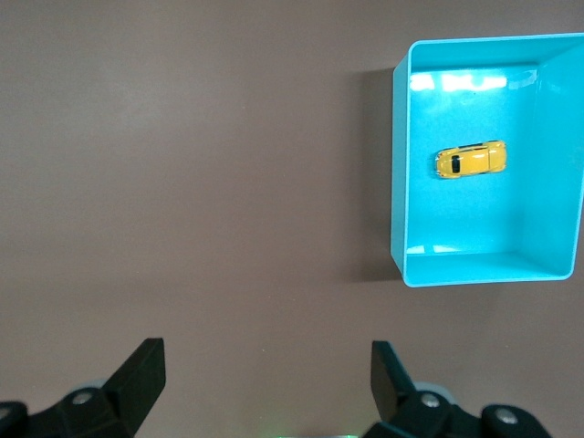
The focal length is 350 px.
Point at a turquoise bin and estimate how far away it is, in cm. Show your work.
Pixel: (399, 183)
Edge pixels: (487, 38), (487, 282)
Apparent size = 282 − 38 = 244 px
Physical size ≈ 31.7 cm
Distance = focal length × physical size / apparent size = 350 × 31.7 / 244 = 45.5 cm
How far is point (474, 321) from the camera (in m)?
0.615
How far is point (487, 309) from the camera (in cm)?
61.1
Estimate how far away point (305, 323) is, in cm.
61.3
